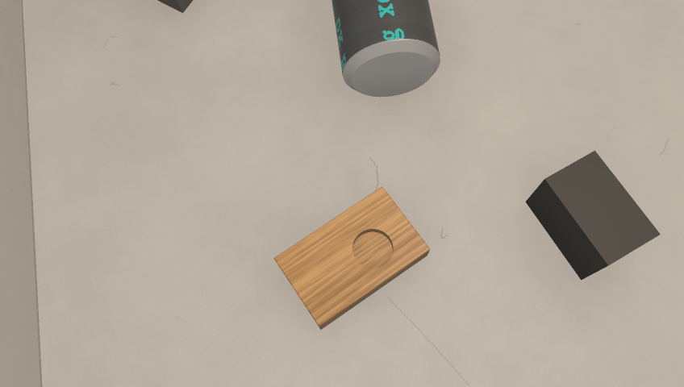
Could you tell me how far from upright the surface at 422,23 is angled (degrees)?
50°
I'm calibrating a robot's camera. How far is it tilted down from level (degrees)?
71°
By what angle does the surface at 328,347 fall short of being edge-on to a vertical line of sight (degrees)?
90°
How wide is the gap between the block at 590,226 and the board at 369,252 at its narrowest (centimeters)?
6 centimeters
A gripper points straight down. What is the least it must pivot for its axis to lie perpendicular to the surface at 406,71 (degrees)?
90°
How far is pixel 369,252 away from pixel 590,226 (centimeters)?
11 centimeters
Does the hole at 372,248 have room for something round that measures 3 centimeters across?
no
